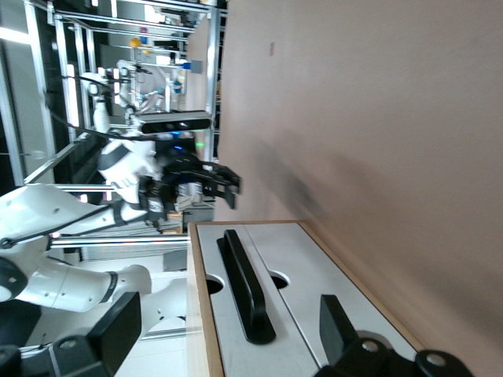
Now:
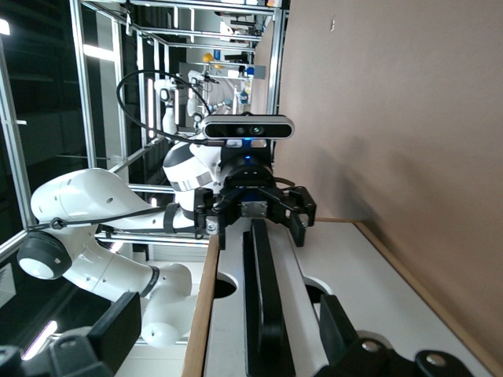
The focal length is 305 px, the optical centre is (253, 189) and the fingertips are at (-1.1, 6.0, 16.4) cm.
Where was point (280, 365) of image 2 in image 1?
[265, 330]
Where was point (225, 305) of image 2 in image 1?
[219, 297]
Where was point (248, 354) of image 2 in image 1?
[244, 327]
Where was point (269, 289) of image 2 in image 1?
[253, 283]
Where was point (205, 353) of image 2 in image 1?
[216, 331]
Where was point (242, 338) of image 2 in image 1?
[237, 318]
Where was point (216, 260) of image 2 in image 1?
[202, 265]
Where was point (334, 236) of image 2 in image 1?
[284, 235]
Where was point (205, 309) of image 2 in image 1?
[206, 302]
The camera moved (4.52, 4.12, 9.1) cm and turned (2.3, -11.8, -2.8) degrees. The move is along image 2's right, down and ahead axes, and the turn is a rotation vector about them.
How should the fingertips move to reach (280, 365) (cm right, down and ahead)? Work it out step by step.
In image 1: (265, 330)
Lens distortion: small
Without the rotation = (265, 330) rotated by (-2.3, 11.8, 2.8) degrees = (323, 351)
Parallax in x = 323 - 280 = 43 px
Pixels from centre = 323 - 253 = 70 px
Depth = (focal length * move right - pixels from centre * move ahead) / parallax = (305 * 4.52 - 70 * 9.1) / 43 = (1378.6 - 637) / 43 = 741.6 / 43 = 17.2 cm
Right of the camera = (x - centre x) * depth / focal length = (280 - 253) * 17.2 / 305 = 1.5 cm
Down from the camera = (y - centre y) * depth / focal length = (365 - 189) * 17.2 / 305 = 9.9 cm
From the fingertips = (right, down, depth) - fingertips = (1.5, 9.9, 17.2) - (-1.1, 6.0, 16.4) = (2.6, 3.9, 0.8) cm
If I closed now, would that point be between the fingertips? no
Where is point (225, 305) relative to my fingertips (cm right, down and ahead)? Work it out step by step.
In image 1: (219, 297)
Lens distortion: small
Without the rotation = (219, 297) rotated by (-2.3, 11.8, 2.8) degrees = (276, 310)
Parallax in x = 276 - 225 = 51 px
Pixels from centre = 276 - 253 = 23 px
Depth = (focal length * move right - pixels from centre * move ahead) / parallax = (305 * 4.52 - 23 * 9.1) / 51 = (1378.6 - 209.3) / 51 = 1169.3 / 51 = 22.9 cm
Right of the camera = (x - centre x) * depth / focal length = (225 - 253) * 22.9 / 305 = -2.1 cm
Down from the camera = (y - centre y) * depth / focal length = (305 - 189) * 22.9 / 305 = 8.7 cm
From the fingertips = (right, down, depth) - fingertips = (-2.1, 8.7, 22.9) - (-1.1, 6.0, 16.4) = (-1.0, 2.7, 6.5) cm
If I closed now, would that point be between the fingertips? no
